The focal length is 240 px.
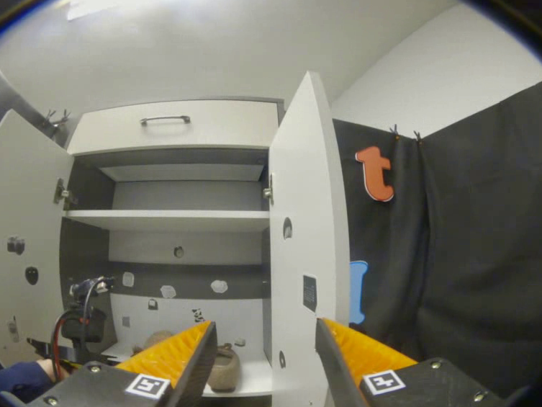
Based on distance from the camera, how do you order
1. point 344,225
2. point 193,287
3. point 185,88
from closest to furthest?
1. point 344,225
2. point 193,287
3. point 185,88

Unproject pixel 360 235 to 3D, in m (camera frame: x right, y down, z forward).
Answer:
(0.344, 0.131, 0.831)

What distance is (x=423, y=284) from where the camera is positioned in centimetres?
81.7

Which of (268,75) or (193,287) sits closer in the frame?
(193,287)

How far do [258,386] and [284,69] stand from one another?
2.328m

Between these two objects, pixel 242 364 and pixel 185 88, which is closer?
pixel 242 364

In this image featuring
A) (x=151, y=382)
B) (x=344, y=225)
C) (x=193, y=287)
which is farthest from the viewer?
(x=193, y=287)

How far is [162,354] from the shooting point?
84 mm

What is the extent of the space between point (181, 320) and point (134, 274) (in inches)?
8.78

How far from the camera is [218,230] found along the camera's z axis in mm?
637

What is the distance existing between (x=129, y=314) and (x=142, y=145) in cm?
58.0

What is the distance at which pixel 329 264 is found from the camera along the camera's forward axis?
0.603ft

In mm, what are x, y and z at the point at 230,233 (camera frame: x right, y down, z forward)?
(-125, 105, 698)

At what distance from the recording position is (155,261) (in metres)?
0.627

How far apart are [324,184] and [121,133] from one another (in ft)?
1.575

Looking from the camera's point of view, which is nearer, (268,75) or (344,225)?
(344,225)

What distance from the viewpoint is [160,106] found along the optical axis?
0.467 m

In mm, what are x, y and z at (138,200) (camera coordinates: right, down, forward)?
(-428, -21, 662)

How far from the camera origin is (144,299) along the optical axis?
580 millimetres

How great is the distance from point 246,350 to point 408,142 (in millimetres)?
1299

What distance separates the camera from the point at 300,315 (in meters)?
0.235

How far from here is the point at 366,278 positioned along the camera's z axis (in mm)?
792

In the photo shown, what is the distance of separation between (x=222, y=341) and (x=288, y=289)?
48.8 centimetres
